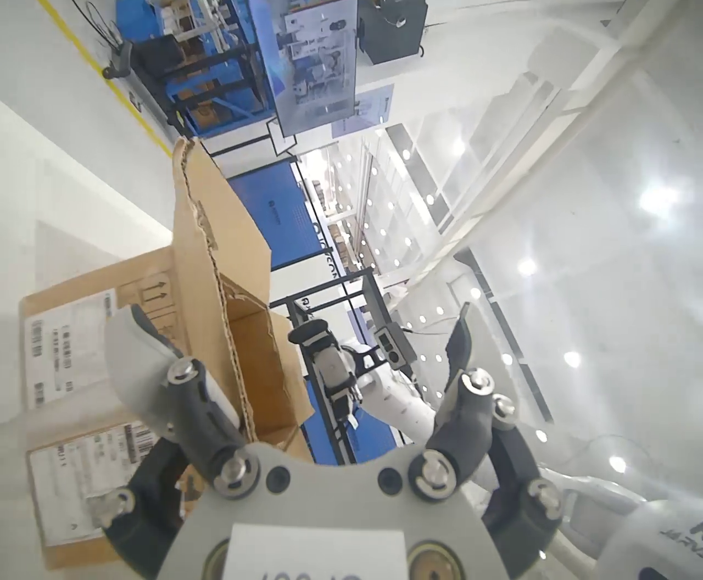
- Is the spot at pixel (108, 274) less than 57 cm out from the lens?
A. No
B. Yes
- B.
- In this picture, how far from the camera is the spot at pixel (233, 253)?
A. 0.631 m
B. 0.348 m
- B.
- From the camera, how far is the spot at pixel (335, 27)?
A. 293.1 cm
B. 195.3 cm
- B.
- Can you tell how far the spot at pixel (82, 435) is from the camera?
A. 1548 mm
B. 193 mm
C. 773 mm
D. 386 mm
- B.
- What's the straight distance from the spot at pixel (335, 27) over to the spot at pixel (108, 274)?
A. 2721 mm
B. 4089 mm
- A.
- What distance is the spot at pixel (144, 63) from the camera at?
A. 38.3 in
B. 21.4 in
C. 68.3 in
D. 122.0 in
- C.
